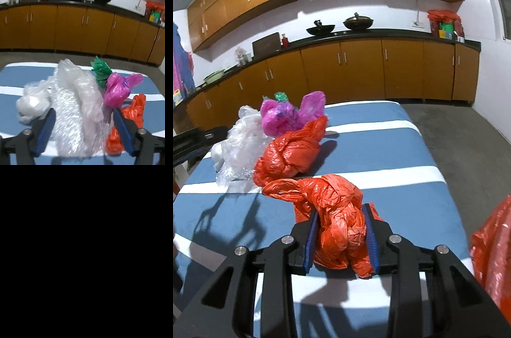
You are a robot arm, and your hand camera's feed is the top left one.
Q: How much more distant than the point at <61, 96> is the point at <8, 14>? Use m. Tell me briefly.
A: Roughly 0.898 meters.
Q: Between the point at <42, 33> and the point at <107, 107>, which is at greater depth? Tell me briefly.
A: Looks like the point at <42, 33>.
Q: Out of the point at <46, 119> and the point at <48, 20>, which one is the farther away? Tell me briefly.
A: Farther: the point at <48, 20>
Q: Give the depth of the point at <6, 4> relative to the camera. Use m. Tell me briefly.
A: I'd say 1.318 meters.
Q: Measure how far the point at <46, 119> and the point at <8, 14> are from each other. Use m. Tell me briefly.
A: It comes to 1.763 meters.
